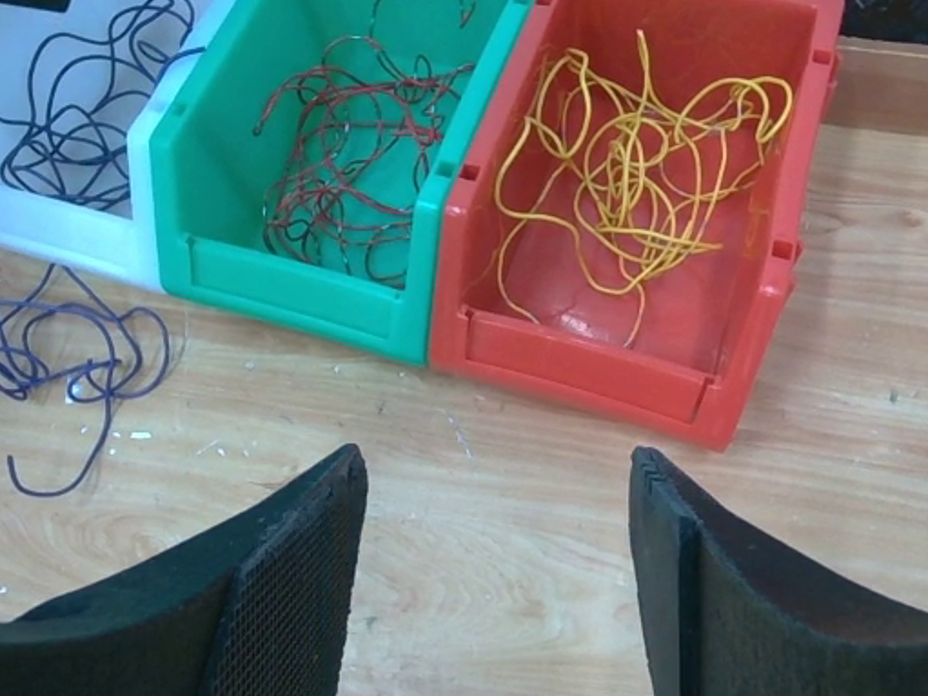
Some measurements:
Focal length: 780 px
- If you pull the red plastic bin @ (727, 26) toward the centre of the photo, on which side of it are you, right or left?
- left
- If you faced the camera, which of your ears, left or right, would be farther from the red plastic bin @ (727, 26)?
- right
